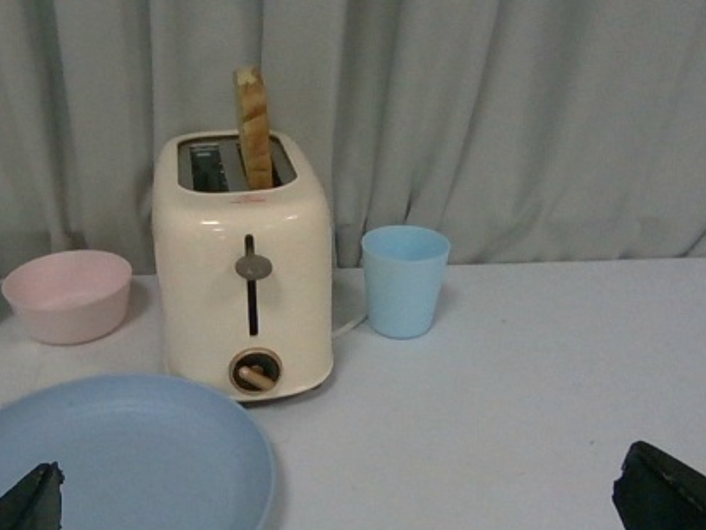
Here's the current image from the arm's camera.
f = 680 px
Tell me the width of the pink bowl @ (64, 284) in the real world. The pink bowl @ (64, 284) is approximately 4.4 inches in width.
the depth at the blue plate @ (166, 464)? Measured from the camera, the blue plate @ (166, 464) is 18.8 inches away.
